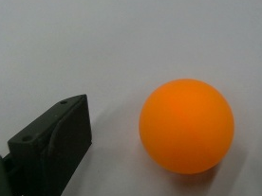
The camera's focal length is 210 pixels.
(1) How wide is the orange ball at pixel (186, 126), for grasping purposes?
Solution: 3.8 cm
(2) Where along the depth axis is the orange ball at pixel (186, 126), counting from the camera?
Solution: 7.5 cm
